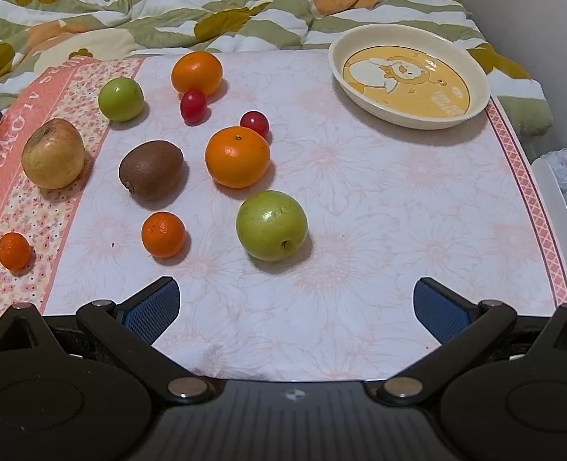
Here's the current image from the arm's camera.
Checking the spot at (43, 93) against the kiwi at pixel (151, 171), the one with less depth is the kiwi at pixel (151, 171).
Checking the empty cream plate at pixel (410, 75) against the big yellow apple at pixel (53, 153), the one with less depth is the big yellow apple.
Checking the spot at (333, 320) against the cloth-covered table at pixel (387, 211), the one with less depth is the spot at (333, 320).
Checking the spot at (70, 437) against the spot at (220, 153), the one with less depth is the spot at (70, 437).
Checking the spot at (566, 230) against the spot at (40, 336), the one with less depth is the spot at (40, 336).
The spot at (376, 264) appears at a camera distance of 295 mm.
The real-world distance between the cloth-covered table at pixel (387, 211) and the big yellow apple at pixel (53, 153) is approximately 318 mm.
